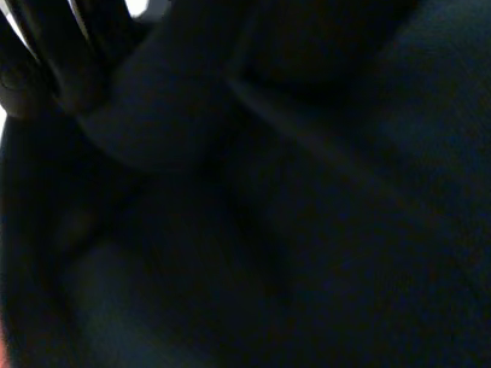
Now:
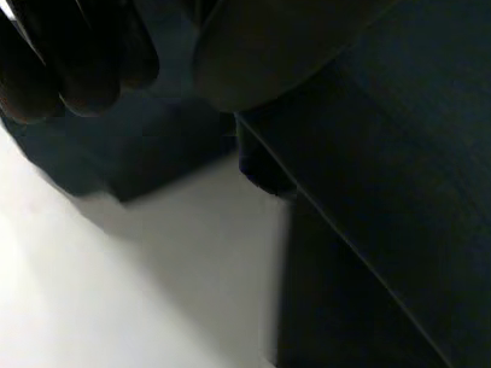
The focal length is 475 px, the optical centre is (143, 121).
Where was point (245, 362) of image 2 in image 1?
out of view
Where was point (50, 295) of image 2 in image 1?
out of view
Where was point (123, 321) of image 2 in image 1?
out of view
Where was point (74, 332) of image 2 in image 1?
out of view
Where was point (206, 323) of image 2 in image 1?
out of view
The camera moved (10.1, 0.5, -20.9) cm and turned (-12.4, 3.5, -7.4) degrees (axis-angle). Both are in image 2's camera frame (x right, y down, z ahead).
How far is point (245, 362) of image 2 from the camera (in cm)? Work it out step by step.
In image 1: out of view, so can't triangulate
Depth by eye ~ 18.4 cm
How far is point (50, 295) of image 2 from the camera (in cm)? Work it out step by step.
In image 1: out of view, so can't triangulate
Depth by eye ~ 24.6 cm
